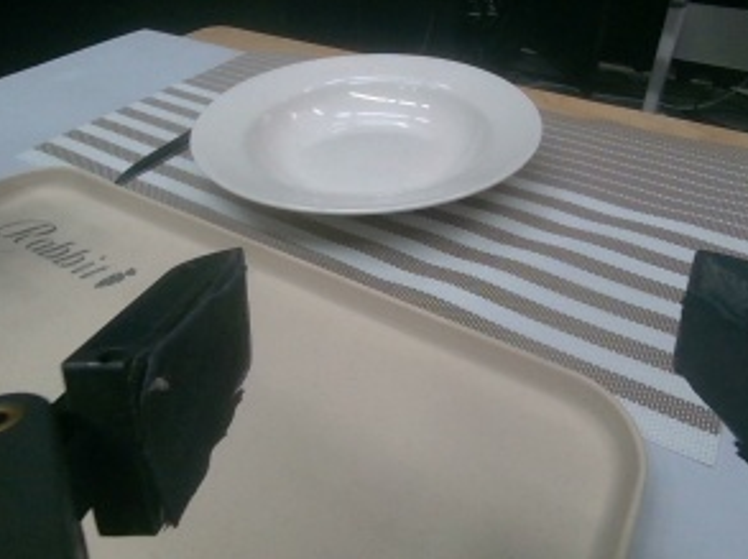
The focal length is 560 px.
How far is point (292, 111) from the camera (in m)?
0.389
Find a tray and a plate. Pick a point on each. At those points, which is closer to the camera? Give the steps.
Tray: at (422, 445), depth: about 20.5 cm
Plate: at (361, 134), depth: about 38.6 cm
Compare the depths: 20.5 < 38.6
Closer to the camera: tray
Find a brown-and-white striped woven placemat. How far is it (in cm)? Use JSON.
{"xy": [545, 261], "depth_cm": 28.8}
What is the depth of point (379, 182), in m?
0.337
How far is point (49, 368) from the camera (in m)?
0.235
